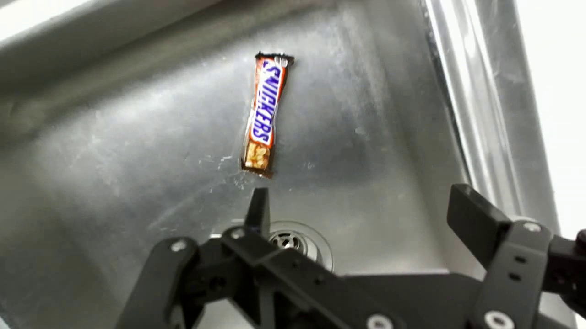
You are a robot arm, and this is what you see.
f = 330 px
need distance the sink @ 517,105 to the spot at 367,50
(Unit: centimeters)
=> 15
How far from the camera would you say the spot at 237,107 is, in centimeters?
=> 34
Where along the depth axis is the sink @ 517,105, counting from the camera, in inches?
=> 9
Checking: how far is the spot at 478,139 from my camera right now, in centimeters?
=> 23
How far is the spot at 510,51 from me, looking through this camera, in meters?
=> 0.21
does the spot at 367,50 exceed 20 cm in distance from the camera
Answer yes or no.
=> Yes.
